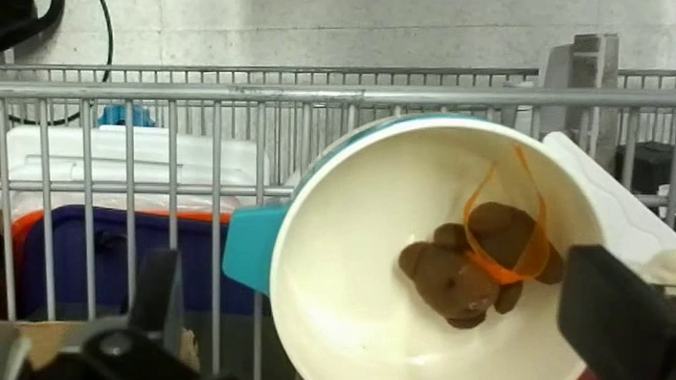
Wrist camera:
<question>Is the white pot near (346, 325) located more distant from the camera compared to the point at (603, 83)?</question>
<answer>No.</answer>
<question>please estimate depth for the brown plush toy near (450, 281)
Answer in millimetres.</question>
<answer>Maybe 296 millimetres.</answer>
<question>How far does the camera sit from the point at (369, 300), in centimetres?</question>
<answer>I'd say 30 centimetres.</answer>
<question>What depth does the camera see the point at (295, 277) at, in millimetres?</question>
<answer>I'd say 278 millimetres.</answer>
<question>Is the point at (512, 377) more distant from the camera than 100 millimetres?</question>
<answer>Yes.</answer>
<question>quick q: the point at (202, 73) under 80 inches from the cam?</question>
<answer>Yes.</answer>
